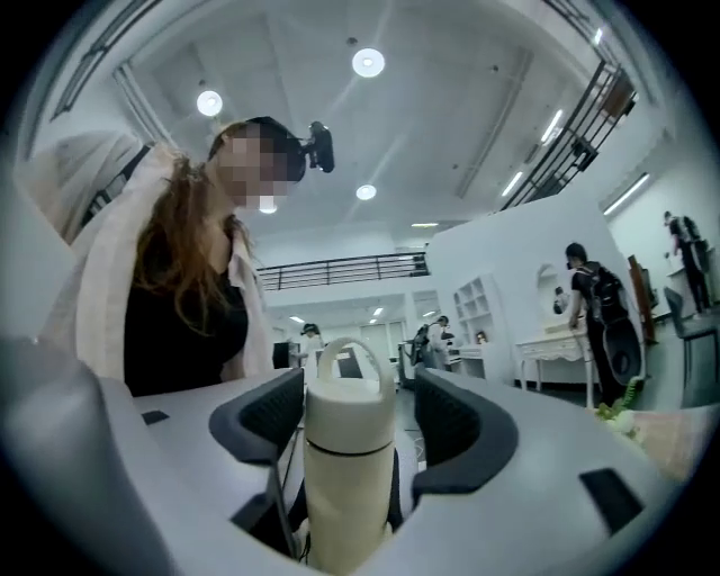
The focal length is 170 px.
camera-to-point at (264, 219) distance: 17.8 ft
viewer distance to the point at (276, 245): 18.8 ft
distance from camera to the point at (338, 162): 13.6 ft
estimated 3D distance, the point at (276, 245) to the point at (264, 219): 3.4 ft
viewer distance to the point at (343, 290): 14.9 ft
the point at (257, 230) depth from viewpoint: 18.8 ft
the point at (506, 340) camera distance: 6.8 ft
